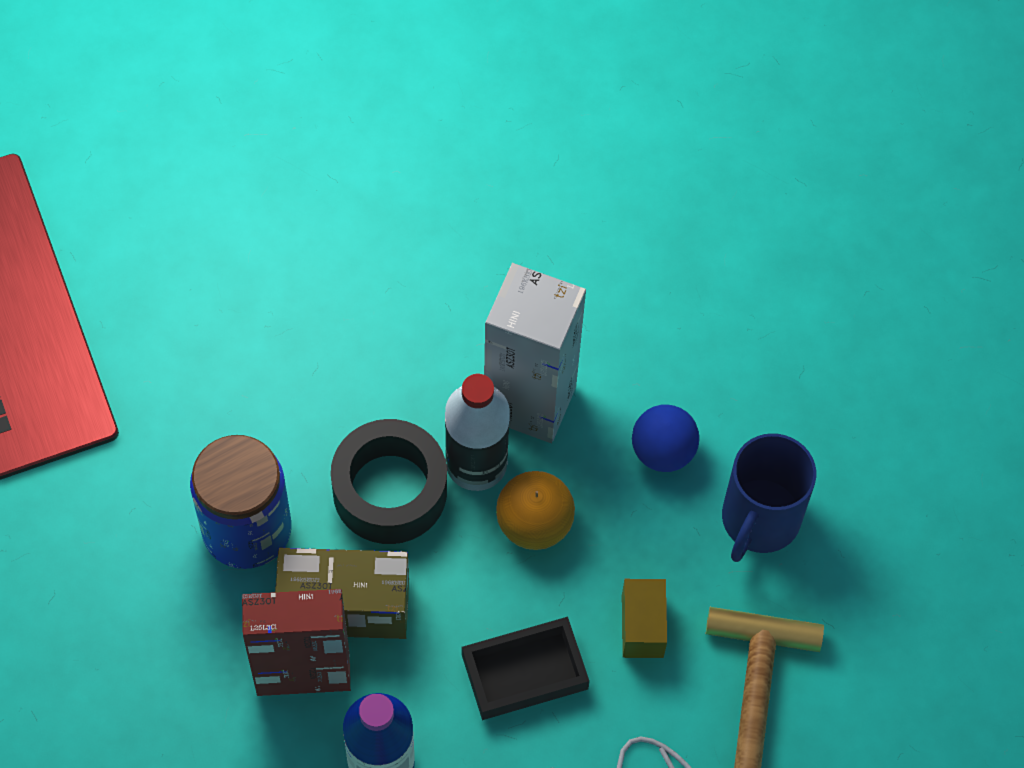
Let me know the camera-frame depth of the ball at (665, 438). 2.37 m.
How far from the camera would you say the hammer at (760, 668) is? 2.32 m.
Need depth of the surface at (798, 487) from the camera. 2.39 m.
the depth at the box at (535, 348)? 2.26 m.
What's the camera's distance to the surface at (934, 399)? 2.47 m.
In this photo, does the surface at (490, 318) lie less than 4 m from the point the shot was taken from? Yes.
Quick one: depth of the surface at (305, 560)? 2.30 m.
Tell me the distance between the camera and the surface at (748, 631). 2.33 m.
